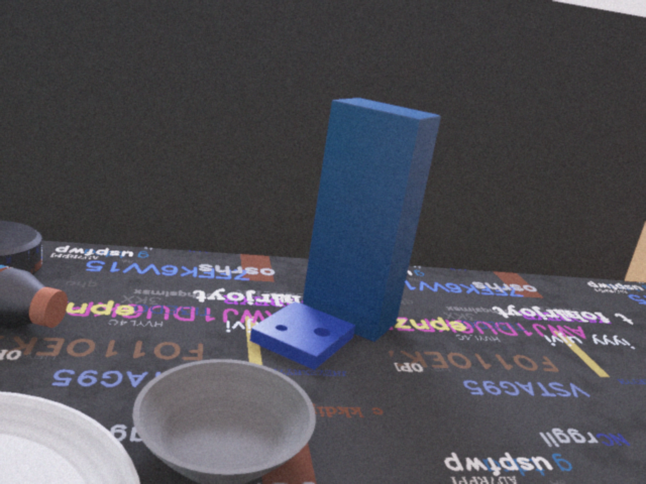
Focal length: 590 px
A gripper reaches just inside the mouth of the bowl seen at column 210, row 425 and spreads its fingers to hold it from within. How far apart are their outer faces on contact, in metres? 0.106
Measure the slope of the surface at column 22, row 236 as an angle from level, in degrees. 0
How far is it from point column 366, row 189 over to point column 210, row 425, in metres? 0.231
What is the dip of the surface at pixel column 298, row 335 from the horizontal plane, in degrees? 0
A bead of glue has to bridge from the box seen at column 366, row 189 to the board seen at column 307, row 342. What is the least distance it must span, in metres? 0.006
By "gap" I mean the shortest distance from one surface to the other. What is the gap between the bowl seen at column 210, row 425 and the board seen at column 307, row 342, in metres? 0.066
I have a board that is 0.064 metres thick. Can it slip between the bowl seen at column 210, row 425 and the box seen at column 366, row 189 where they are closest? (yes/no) yes
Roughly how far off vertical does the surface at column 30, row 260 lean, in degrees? 0
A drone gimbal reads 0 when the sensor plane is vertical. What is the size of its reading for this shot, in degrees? 20
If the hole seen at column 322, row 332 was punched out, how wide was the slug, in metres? 0.016
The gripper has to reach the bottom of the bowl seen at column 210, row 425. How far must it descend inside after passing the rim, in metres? 0.027
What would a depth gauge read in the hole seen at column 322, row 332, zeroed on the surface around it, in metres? 0.007
